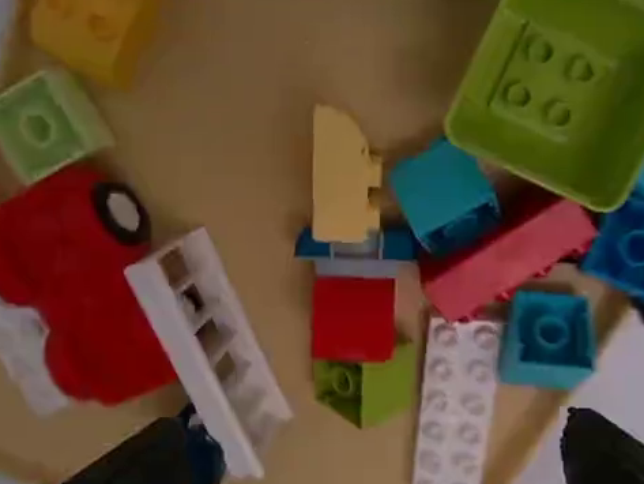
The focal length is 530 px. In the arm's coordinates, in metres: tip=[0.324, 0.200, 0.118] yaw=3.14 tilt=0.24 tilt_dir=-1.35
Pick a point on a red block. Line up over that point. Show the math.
Red block: pixel (354, 316)
Spot straight below the gripper: (393, 266)
Error right in the image ≈ -0.016 m
Error up in the image ≈ -0.020 m
Image right, in the arm's axes = (cos(yaw), sin(yaw)) = (cos(3.14), sin(3.14)) = (-1.000, 0.002)
Image up, in the arm's axes = (-sin(yaw), cos(yaw)) = (-0.002, -1.000)
Move = error right · image right + error up · image up = -0.016 · (-1.000, 0.002) + (-0.020) · (-0.002, -1.000) = (0.016, 0.020) m
Target = tip + move = (0.324, 0.200) + (0.016, 0.020) = (0.340, 0.220) m
Length of the move = √(0.016² + 0.020²) = 0.026 m
Lined up to begin with (within 0.02 m)? 0.026 ≥ 0.02, so no
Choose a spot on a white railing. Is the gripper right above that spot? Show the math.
White railing: pixel (207, 352)
Spot straight below the gripper: (393, 266)
Error right in the image ≈ -0.074 m
Error up in the image ≈ -0.032 m
Image right, in the arm's axes = (cos(yaw), sin(yaw)) = (cos(3.14), sin(3.14)) = (-1.000, 0.002)
Image up, in the arm's axes = (-sin(yaw), cos(yaw)) = (-0.002, -1.000)
Move = error right · image right + error up · image up = -0.074 · (-1.000, 0.002) + (-0.032) · (-0.002, -1.000) = (0.074, 0.032) m
Target = tip + move = (0.324, 0.200) + (0.074, 0.032) = (0.398, 0.232) m
Length of the move = √(0.074² + 0.032²) = 0.081 m
Lined up (within 0.02 m)? 0.081 ≥ 0.02, so no
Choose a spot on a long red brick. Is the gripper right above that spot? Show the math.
Long red brick: pixel (507, 250)
Spot straight below the gripper: (393, 266)
Error right in the image ≈ 0.042 m
Error up in the image ≈ 0.010 m
Image right, in the arm's axes = (cos(yaw), sin(yaw)) = (cos(3.14), sin(3.14)) = (-1.000, 0.002)
Image up, in the arm's axes = (-sin(yaw), cos(yaw)) = (-0.002, -1.000)
Move = error right · image right + error up · image up = 0.042 · (-1.000, 0.002) + 0.010 · (-0.002, -1.000) = (-0.042, -0.010) m
Target = tip + move = (0.324, 0.200) + (-0.042, -0.010) = (0.282, 0.190) m
Length of the move = √((-0.042)² + (-0.010)²) = 0.043 m
Lined up (within 0.02 m)? 0.043 ≥ 0.02, so no
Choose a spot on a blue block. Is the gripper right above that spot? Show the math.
Blue block: pixel (640, 247)
Spot straight below the gripper: (393, 266)
Error right in the image ≈ 0.093 m
Error up in the image ≈ 0.010 m
Image right, in the arm's axes = (cos(yaw), sin(yaw)) = (cos(3.14), sin(3.14)) = (-1.000, 0.002)
Image up, in the arm's axes = (-sin(yaw), cos(yaw)) = (-0.002, -1.000)
Move = error right · image right + error up · image up = 0.093 · (-1.000, 0.002) + 0.010 · (-0.002, -1.000) = (-0.093, -0.010) m
Target = tip + move = (0.324, 0.200) + (-0.093, -0.010) = (0.231, 0.190) m
Length of the move = √((-0.093)² + (-0.010)²) = 0.094 m
Lined up (within 0.02 m)? 0.094 ≥ 0.02, so no
